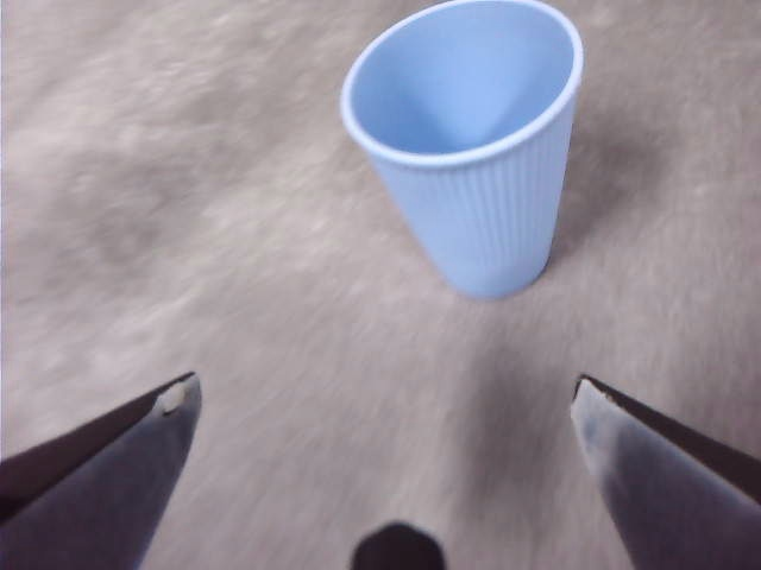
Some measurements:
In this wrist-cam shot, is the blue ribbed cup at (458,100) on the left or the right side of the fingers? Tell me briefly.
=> Confirmed: right.
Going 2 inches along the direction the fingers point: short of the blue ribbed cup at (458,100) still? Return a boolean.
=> True
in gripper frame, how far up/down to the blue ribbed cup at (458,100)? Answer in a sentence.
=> Shift 2.5 inches up.
